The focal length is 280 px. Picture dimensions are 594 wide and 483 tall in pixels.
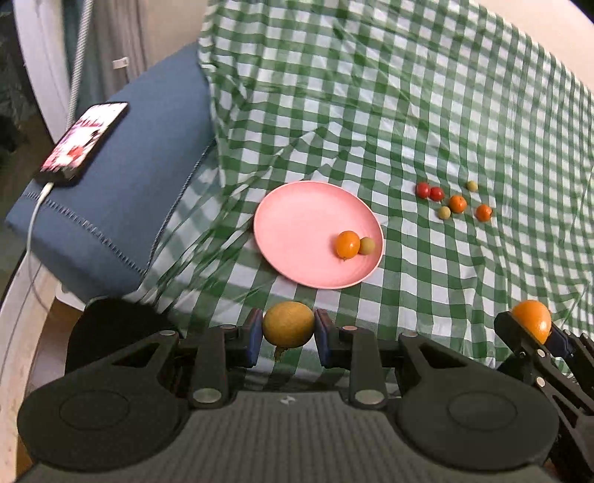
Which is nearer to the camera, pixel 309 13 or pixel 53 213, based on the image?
pixel 53 213

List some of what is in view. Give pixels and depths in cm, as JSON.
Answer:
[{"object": "pink plate", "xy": [297, 223], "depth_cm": 43.2}, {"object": "yellowish round fruit", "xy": [288, 324], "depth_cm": 12.7}, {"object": "blue cushion", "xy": [130, 186], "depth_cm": 27.9}, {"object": "green-checked cloth", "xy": [371, 93], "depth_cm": 56.3}, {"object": "small orange fruit", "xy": [347, 244], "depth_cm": 39.1}, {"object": "phone", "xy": [84, 139], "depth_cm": 25.2}]

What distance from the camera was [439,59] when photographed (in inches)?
19.74

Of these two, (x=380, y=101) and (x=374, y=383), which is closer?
(x=374, y=383)

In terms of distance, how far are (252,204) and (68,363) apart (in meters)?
0.358

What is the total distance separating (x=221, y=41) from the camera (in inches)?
18.34

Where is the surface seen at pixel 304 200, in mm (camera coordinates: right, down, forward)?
(25, -80, 455)

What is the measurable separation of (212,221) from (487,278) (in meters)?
0.488

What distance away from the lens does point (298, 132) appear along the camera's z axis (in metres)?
0.562

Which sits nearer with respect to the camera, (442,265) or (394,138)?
(442,265)

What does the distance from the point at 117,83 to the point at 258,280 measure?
0.773 metres

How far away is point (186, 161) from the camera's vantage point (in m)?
0.392

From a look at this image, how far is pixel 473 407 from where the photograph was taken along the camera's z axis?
46 millimetres

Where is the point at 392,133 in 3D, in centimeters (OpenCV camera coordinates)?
(24.6, -27.3, 58.7)

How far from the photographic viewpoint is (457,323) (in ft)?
1.188

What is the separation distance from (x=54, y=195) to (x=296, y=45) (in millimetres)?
584

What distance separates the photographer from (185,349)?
0.089 metres

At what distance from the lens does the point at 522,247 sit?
0.479m
